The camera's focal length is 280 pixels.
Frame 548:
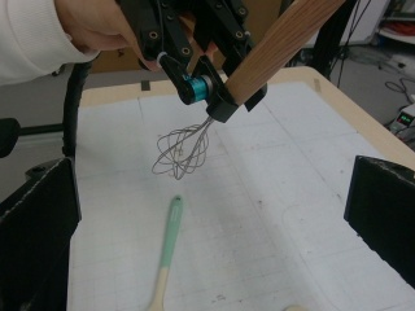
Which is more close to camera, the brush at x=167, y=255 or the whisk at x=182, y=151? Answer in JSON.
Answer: {"value": "brush"}
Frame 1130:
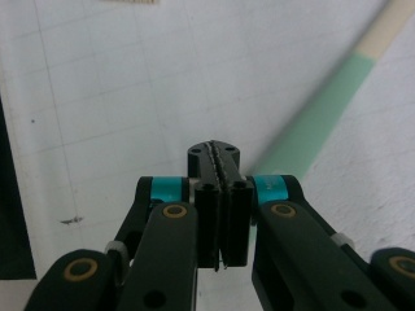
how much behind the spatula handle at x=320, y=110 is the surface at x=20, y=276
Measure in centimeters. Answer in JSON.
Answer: {"value_cm": 14.4}
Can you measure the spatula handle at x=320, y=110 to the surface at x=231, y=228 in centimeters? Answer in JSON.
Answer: {"value_cm": 7.5}
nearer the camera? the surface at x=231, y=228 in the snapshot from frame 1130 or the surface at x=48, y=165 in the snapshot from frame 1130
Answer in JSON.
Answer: {"value": "surface at x=231, y=228 in the snapshot from frame 1130"}
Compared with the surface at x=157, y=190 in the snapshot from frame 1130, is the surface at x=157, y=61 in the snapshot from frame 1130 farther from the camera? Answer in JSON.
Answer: {"value": true}
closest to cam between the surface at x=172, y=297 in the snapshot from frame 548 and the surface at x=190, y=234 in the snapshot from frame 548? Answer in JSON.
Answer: {"value": "surface at x=172, y=297 in the snapshot from frame 548"}
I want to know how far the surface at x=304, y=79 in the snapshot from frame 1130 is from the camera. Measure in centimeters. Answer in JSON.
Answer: {"value_cm": 13.0}
